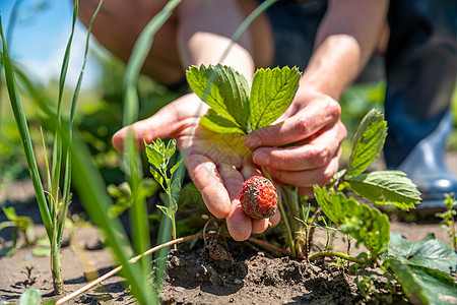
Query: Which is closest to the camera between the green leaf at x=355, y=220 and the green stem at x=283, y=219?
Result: green leaf
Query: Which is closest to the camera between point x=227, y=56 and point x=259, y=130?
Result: point x=259, y=130
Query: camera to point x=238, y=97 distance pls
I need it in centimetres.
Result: 44.2
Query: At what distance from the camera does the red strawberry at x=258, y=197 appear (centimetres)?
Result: 40.3
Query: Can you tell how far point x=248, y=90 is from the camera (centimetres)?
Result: 44.6
